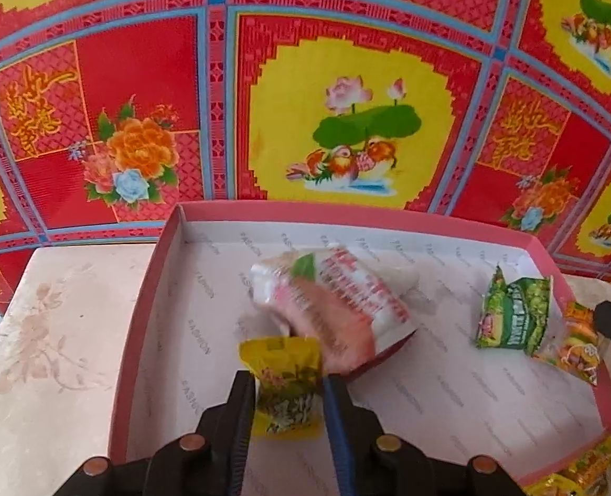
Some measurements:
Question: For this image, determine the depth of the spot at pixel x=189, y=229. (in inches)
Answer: 7.7 in

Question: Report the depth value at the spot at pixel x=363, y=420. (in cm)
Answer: 8.2 cm

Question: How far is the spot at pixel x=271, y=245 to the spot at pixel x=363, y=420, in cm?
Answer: 14.3 cm

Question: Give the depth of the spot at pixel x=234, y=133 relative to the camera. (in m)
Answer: 0.165 m

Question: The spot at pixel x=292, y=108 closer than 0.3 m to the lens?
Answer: yes

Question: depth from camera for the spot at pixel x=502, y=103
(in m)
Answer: 0.155 m

